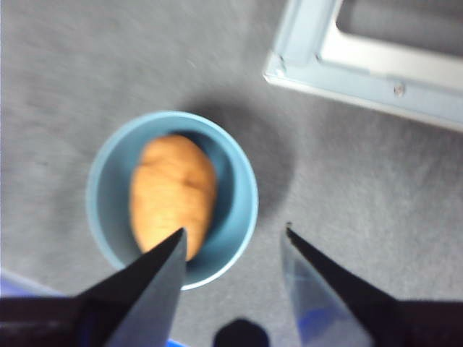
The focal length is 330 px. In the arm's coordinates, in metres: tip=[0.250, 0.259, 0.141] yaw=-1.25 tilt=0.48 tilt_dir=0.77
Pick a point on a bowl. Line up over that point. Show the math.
Bowl: at (230, 217)
Spot straight below the gripper: (272, 213)
Error right in the picture ≈ -0.031 m
Error up in the picture ≈ -0.002 m
Picture right, in the arm's axes = (cos(yaw), sin(yaw)) = (cos(-1.25), sin(-1.25)) = (0.315, -0.949)
Picture up, in the arm's axes = (-sin(yaw), cos(yaw)) = (0.949, 0.315)
Move = error right × picture right + error up × picture up = -0.031 × (0.315, -0.949) + (-0.002) × (0.949, 0.315) = (-0.012, 0.029) m
Target = tip + move = (0.250, 0.259) + (-0.012, 0.029) = (0.238, 0.288) m
Length of the move = √((-0.012)² + 0.029²) = 0.031 m
Lined up before the move (within 0.02 m)? 0.031 ≥ 0.02, so no
